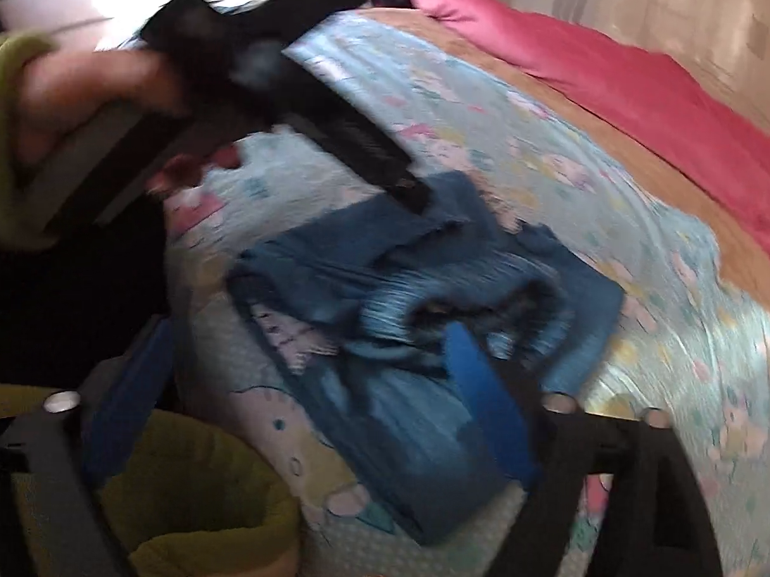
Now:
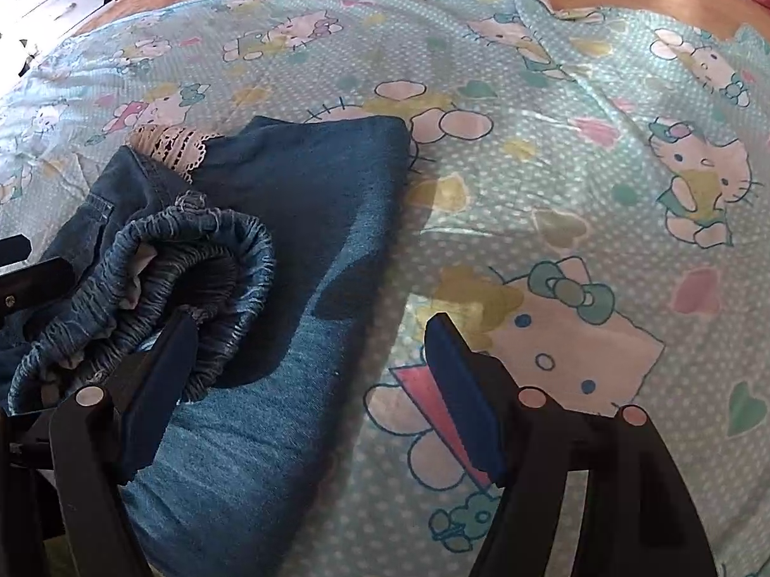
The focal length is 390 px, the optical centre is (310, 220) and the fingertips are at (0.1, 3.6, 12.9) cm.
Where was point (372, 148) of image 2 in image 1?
[608, 301]
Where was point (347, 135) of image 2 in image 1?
[599, 283]
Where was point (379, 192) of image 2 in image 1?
[605, 329]
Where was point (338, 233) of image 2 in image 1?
[580, 339]
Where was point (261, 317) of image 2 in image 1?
[543, 361]
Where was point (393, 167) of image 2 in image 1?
[613, 320]
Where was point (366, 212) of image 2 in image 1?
[596, 336]
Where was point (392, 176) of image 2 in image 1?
[611, 324]
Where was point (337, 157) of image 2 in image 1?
[591, 293]
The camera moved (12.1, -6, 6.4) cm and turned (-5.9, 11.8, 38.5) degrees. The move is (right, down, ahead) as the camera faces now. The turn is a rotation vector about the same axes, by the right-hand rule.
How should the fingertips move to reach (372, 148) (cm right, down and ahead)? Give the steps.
Same point in image 1: (608, 301)
Lens distortion: too large to triangulate
Depth ~ 19.1 cm
Right of the camera = (x - centre x) * depth / focal length = (372 - 310) * 19.1 / 390 = 3.0 cm
Down from the camera = (y - centre y) * depth / focal length = (148 - 220) * 19.1 / 390 = -3.5 cm
Offset = (right, down, depth) - fingertips = (3.0, -3.5, 19.1) - (0.1, 3.6, 12.9) = (2.9, -7.1, 6.2) cm
Between the fingers? no
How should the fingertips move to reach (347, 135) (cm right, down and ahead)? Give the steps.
Same point in image 1: (599, 283)
Lens distortion: too large to triangulate
Depth ~ 20.0 cm
Right of the camera = (x - centre x) * depth / focal length = (347 - 310) * 20.0 / 390 = 1.9 cm
Down from the camera = (y - centre y) * depth / focal length = (135 - 220) * 20.0 / 390 = -4.4 cm
Offset = (right, down, depth) - fingertips = (1.9, -4.4, 20.0) - (0.1, 3.6, 12.9) = (1.8, -8.0, 7.1) cm
Between the fingers? no
